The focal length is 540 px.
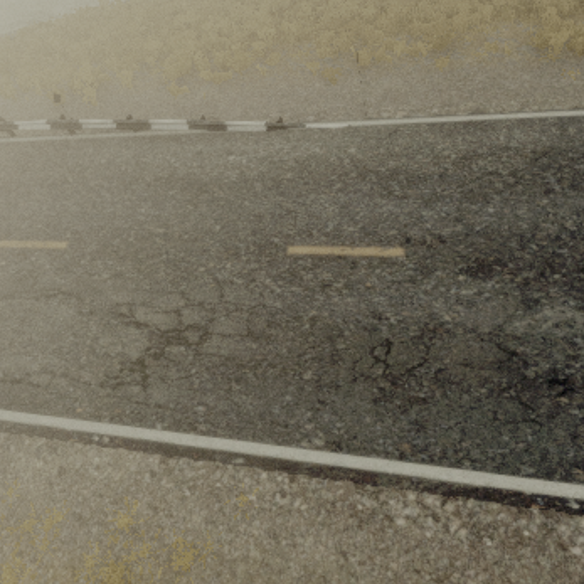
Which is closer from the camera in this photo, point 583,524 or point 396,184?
point 583,524

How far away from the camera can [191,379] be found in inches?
387

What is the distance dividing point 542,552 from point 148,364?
21.8 ft

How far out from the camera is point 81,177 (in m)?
13.2

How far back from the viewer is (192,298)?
1057 cm

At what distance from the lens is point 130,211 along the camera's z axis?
1214cm

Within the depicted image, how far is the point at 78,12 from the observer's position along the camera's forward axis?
18.2 m

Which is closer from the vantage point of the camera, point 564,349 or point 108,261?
point 564,349

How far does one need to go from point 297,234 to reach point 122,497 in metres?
5.39

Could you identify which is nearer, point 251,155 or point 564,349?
point 564,349

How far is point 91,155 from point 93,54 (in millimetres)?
5258

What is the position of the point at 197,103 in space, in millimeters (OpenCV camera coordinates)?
(-2588, -5182, 14040)

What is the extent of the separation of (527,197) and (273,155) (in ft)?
17.9

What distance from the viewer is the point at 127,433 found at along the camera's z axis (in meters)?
9.68

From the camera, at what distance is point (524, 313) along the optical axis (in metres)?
8.94

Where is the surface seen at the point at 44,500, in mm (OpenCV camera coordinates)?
(-4090, 3328, 9629)

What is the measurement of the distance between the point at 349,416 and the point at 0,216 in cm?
982

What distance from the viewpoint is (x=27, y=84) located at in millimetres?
15818

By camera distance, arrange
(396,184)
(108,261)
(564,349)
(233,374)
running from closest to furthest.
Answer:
(564,349), (233,374), (396,184), (108,261)

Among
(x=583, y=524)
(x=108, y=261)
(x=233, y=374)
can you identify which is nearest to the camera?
(x=583, y=524)

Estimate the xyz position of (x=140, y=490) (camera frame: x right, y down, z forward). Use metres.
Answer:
(-2.43, 3.07, 9.33)

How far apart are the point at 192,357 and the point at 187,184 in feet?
14.1

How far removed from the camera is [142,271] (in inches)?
440
